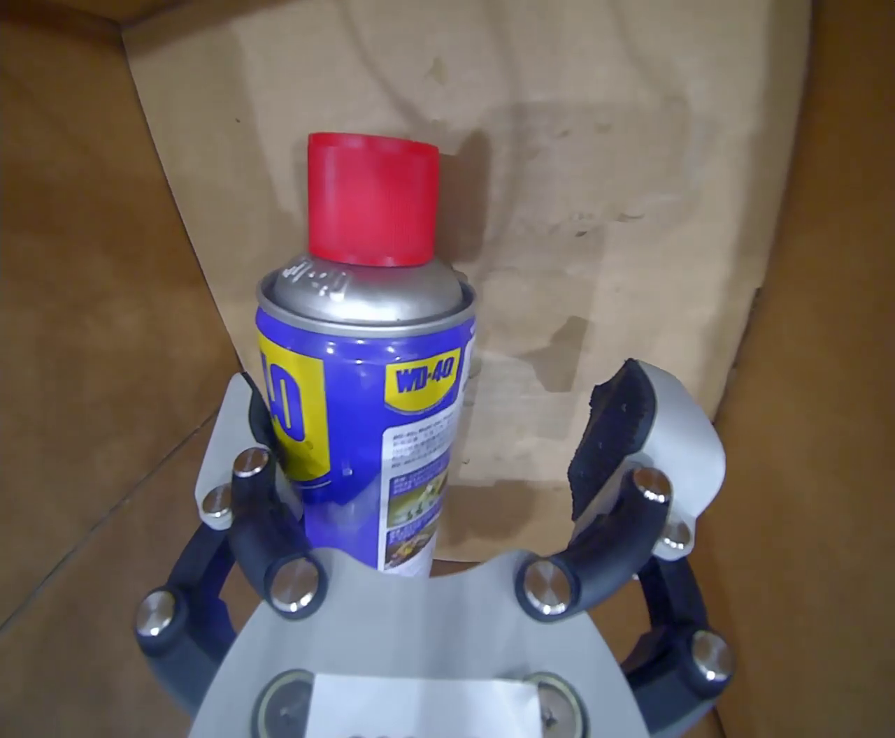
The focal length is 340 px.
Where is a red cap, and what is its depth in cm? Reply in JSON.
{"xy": [373, 200], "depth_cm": 7.3}
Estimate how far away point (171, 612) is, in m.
0.061
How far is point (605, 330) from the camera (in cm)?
12.8
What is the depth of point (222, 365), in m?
0.149
